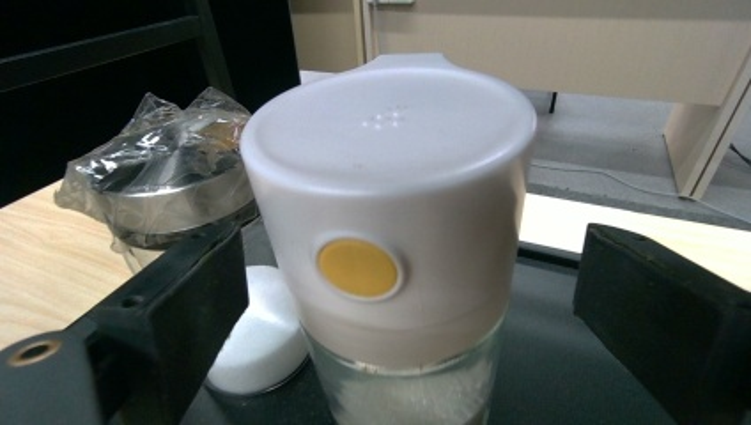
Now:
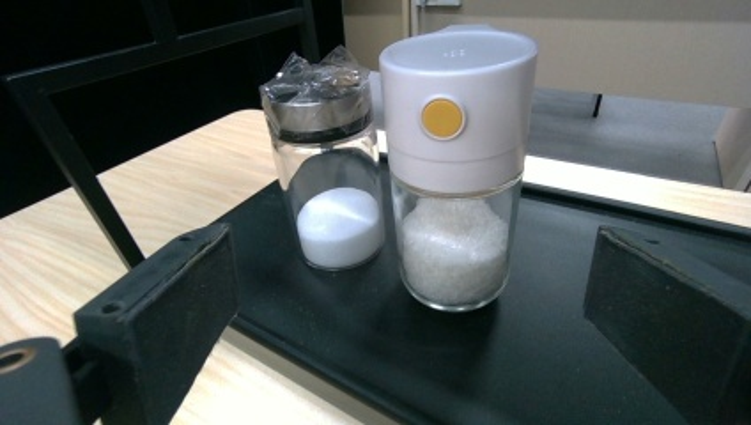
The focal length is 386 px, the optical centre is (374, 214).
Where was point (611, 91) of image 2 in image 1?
[567, 89]
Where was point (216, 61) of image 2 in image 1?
[146, 67]
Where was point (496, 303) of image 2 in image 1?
out of view
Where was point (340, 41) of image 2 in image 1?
[288, 42]
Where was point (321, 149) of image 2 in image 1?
hidden
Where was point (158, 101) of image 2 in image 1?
[76, 116]
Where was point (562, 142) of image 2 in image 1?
hidden
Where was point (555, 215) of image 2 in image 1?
[538, 283]
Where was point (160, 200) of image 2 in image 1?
[25, 274]
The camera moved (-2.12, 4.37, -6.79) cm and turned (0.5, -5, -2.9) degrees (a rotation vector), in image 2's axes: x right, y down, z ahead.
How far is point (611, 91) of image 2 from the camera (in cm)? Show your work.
In image 1: (567, 89)
Lens distortion: small
Corrected for the turn = (567, 89) rotated by (-0.5, 5, 2.9) degrees = (617, 98)
Shift in y = 98 - 91 = 7 px, too small to triangulate
Depth by eye ≈ 132.0 cm
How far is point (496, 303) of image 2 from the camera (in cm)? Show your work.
In image 1: out of view, so can't triangulate
Depth by eye ≈ 21.0 cm
